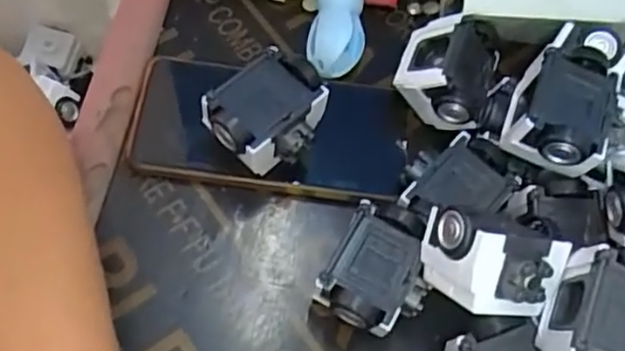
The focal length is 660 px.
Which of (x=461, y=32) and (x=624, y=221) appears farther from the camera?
(x=461, y=32)

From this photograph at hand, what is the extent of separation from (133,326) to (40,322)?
0.06m

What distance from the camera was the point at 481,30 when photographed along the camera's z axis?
394 mm

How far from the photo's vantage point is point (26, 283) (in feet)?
0.98

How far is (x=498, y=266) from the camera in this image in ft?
0.98

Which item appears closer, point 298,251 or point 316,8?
point 298,251

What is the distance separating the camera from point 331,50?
0.40 metres

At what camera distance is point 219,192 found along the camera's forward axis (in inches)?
15.10

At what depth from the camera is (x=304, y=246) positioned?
374 mm

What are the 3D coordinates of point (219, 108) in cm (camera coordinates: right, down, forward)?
(-4.8, -3.5, 34.1)

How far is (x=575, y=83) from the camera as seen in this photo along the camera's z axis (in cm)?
34.1

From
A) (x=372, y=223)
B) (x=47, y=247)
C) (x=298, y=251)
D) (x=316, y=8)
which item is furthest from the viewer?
(x=316, y=8)

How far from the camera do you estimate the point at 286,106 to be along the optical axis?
34.6 cm

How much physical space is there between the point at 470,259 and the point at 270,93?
135 mm

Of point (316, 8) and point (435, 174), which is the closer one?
point (435, 174)

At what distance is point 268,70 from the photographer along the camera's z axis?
36.1cm

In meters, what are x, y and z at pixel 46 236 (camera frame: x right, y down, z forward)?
(-0.122, 0.028, 0.304)

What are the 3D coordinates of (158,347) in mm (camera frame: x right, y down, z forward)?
(-79, 88, 340)

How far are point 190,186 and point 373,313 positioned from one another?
133mm

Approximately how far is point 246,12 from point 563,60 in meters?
0.20

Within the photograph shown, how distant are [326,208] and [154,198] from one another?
0.10m

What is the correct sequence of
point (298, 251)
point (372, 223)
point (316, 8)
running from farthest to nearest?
point (316, 8), point (298, 251), point (372, 223)

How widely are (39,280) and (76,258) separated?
1.9 centimetres
